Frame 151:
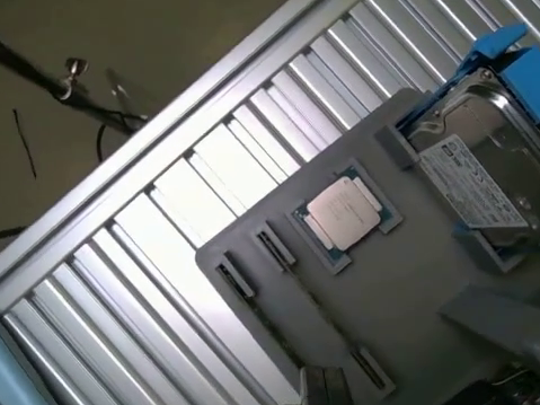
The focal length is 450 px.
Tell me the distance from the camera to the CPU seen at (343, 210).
0.311 m.
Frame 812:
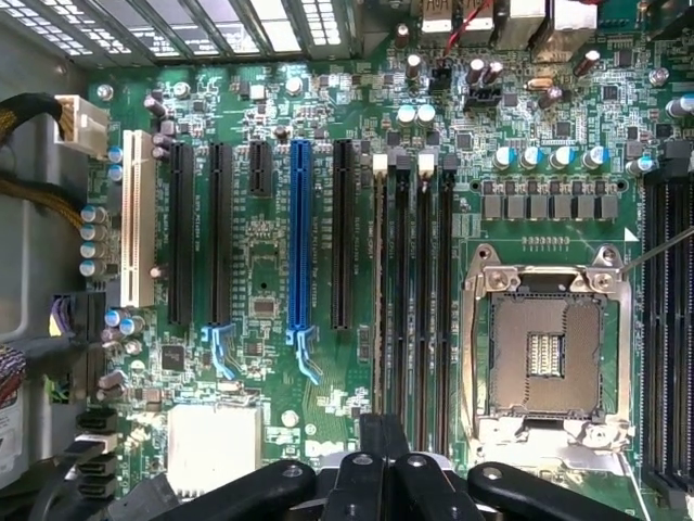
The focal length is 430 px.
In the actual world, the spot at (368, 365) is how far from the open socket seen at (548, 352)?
0.085 m.
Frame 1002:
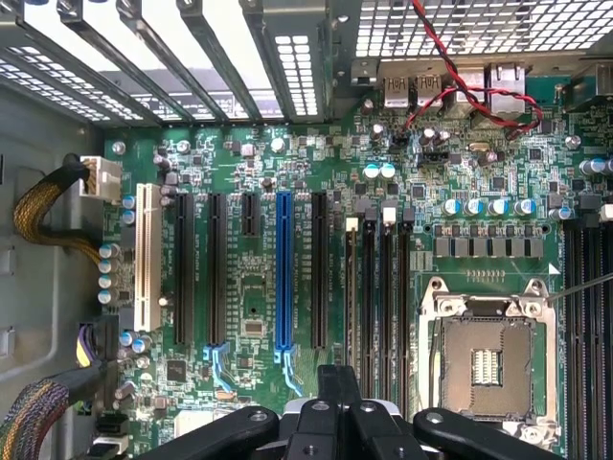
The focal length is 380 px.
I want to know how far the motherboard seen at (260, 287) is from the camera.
0.228 m.
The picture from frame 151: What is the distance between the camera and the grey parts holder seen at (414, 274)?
0.319 m.
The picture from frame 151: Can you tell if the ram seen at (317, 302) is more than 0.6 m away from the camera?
No.
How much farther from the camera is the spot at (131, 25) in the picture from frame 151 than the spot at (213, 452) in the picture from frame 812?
1.036 m.
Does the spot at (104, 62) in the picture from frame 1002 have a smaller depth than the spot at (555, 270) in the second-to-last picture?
Yes.
